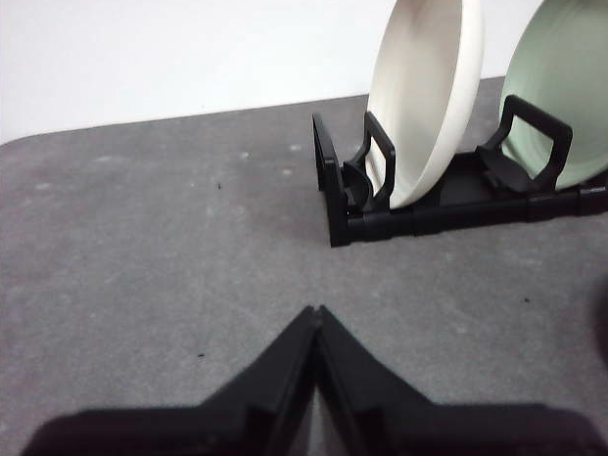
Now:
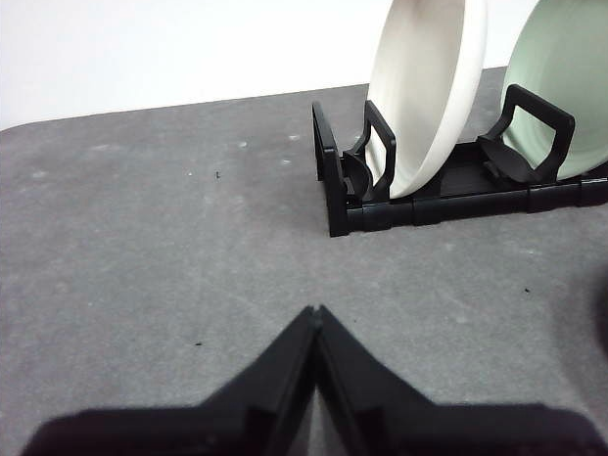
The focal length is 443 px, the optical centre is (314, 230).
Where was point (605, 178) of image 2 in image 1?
[604, 187]
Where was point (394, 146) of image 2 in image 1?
[393, 156]
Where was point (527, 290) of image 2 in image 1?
[527, 299]
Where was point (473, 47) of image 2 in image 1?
[470, 60]
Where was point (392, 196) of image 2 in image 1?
[392, 206]
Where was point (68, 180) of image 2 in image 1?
[71, 192]
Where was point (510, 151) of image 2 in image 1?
[509, 160]
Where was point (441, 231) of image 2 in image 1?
[440, 241]
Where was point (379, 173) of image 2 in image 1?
[379, 184]
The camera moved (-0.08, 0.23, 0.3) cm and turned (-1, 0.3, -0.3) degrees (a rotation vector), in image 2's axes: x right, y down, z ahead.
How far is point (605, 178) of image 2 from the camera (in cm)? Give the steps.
In image 1: (604, 187)
Lens distortion: small
Without the rotation = (604, 187) rotated by (1, -0.3, 0.3) degrees = (601, 181)
Parallax in x = 601 - 605 = -4 px, too small to triangulate
Estimated depth ≈ 36.6 cm
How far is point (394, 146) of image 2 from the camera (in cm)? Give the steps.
In image 1: (393, 156)
Lens distortion: small
Without the rotation = (393, 156) rotated by (1, -0.3, 0.3) degrees = (391, 149)
Parallax in x = 391 - 394 = -3 px, too small to triangulate
Estimated depth ≈ 34.1 cm
